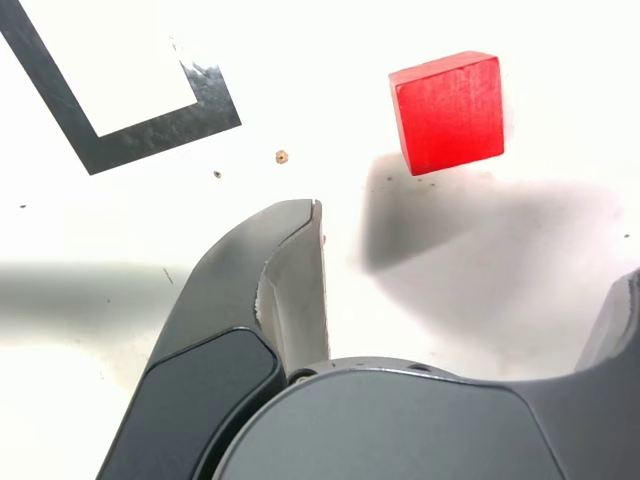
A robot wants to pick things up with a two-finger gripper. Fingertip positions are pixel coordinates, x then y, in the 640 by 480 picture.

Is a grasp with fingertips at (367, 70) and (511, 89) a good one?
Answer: Yes

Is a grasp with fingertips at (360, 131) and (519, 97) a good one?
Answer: Yes

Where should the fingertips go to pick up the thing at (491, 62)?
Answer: [[371, 125], [505, 88]]

